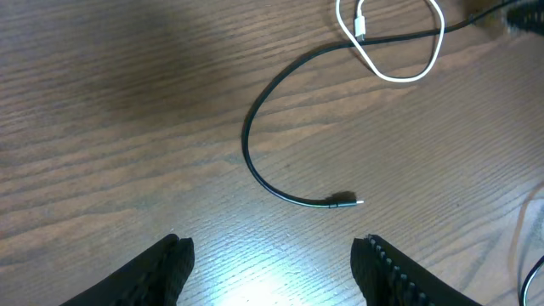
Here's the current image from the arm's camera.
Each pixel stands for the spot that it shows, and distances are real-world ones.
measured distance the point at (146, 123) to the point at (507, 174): 378 mm.
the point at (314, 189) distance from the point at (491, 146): 215 mm.
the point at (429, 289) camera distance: 60 mm.
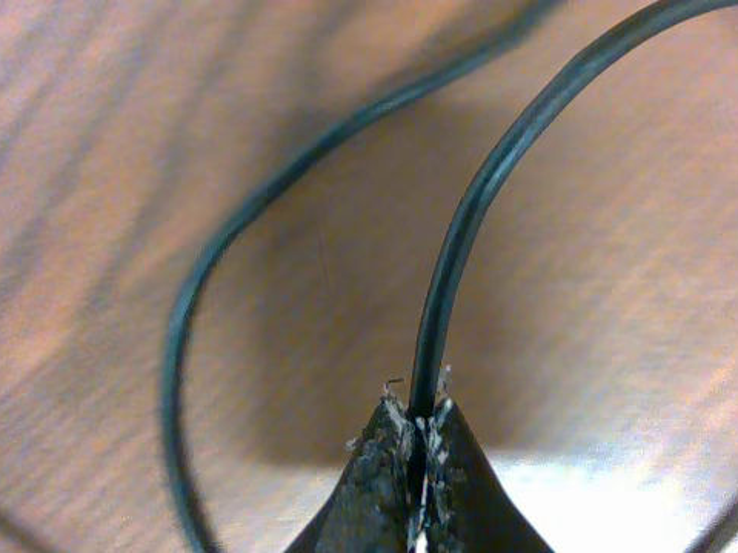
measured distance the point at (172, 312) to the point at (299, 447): 46 mm.
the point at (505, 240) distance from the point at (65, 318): 112 mm.
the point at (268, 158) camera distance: 127 mm.
